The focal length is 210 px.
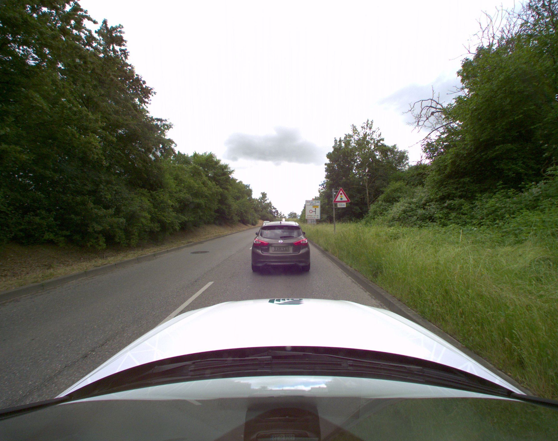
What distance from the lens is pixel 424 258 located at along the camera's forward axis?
149 inches

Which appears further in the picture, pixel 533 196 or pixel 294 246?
pixel 533 196

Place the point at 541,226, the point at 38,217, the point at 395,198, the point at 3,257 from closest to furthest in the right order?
the point at 541,226 < the point at 3,257 < the point at 38,217 < the point at 395,198

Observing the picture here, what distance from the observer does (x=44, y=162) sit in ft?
20.9

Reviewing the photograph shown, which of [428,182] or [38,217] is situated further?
[428,182]

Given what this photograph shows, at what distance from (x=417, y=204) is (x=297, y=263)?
39.8 feet

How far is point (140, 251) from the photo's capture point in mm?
9602

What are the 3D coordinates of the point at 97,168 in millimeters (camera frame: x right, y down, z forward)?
(-7775, -2098, 8770)

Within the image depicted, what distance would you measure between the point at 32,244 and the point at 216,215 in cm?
1876

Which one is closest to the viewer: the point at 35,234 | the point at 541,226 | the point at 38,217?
the point at 541,226

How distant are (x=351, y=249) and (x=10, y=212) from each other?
912 centimetres

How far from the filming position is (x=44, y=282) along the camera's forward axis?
4.80 metres

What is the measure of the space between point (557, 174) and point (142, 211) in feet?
54.7

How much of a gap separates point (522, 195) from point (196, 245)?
1598cm

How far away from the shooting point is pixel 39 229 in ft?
22.6

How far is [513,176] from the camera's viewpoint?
10.7 metres

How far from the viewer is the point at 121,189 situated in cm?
966

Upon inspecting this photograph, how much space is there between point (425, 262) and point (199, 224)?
1999cm

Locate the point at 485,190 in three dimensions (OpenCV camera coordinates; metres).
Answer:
(11.56, -1.61, 11.90)

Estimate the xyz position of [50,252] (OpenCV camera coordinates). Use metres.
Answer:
(-7.70, 1.08, 6.92)

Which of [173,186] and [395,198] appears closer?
[173,186]

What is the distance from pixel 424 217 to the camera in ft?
43.1

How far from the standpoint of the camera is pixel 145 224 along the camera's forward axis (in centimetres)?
1004
